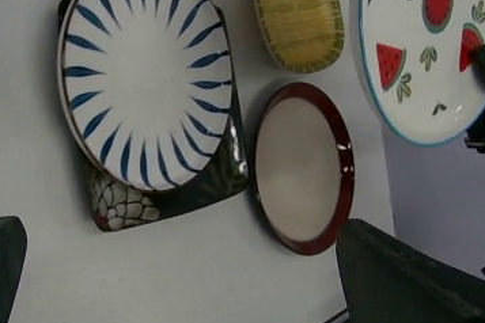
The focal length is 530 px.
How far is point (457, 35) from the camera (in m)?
0.396
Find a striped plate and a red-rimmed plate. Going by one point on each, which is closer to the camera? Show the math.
Striped plate: at (143, 49), depth ~ 44.8 cm
Red-rimmed plate: at (303, 152), depth ~ 64.3 cm
Compare the depths: 44.8 < 64.3
Answer: striped plate
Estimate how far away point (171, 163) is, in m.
0.477
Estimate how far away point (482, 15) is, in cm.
40.7
